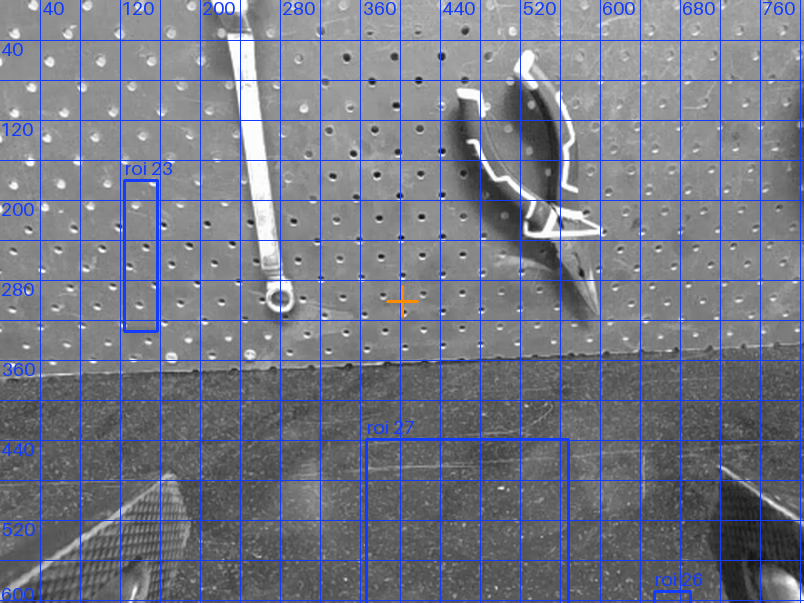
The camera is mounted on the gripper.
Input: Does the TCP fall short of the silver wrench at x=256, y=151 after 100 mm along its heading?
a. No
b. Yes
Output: b
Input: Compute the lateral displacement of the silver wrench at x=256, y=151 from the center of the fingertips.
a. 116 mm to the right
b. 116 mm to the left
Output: b
